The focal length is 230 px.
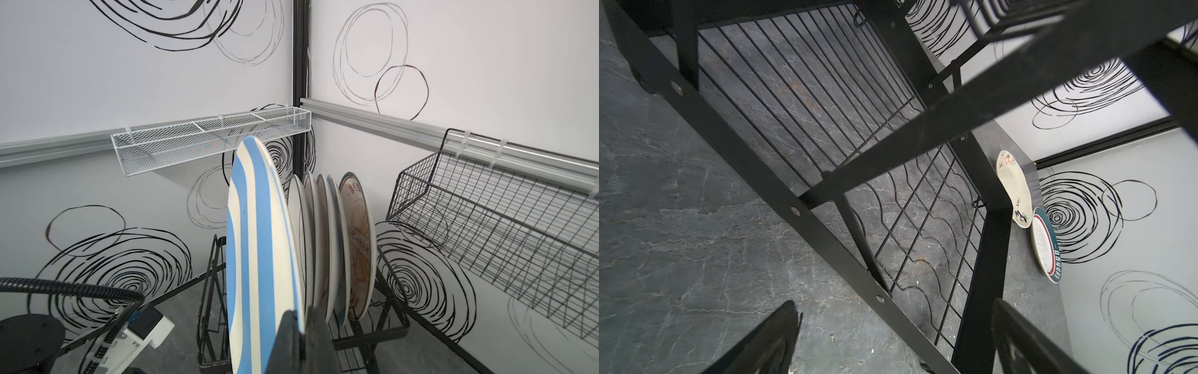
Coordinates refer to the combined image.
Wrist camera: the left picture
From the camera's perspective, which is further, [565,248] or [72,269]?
[72,269]

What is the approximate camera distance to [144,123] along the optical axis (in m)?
0.472

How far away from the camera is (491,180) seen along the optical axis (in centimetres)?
37.9

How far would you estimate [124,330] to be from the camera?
27.0 cm

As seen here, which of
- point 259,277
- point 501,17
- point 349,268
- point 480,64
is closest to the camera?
point 259,277

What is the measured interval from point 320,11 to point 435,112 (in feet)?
1.257

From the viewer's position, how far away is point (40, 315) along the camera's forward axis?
0.737 ft

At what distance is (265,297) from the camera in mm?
138

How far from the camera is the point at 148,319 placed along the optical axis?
0.288 metres

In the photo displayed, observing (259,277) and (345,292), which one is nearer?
(259,277)

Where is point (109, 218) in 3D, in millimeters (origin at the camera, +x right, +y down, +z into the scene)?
(-416, 65, 496)

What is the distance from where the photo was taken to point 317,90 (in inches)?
26.52

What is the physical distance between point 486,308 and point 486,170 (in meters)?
0.290

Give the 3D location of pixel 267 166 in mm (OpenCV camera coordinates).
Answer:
(-20, -11, 138)

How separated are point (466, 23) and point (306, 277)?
455mm

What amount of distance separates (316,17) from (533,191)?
1.947ft

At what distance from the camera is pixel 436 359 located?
0.479 meters

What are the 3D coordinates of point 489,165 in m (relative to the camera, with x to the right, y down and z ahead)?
(0.314, -0.032, 0.370)

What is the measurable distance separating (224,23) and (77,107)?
0.324m

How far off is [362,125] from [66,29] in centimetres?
55.7

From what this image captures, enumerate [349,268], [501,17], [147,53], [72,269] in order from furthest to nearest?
[72,269] > [147,53] > [501,17] > [349,268]

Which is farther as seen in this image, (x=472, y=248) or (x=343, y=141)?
(x=343, y=141)

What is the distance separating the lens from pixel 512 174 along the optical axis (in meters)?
0.356
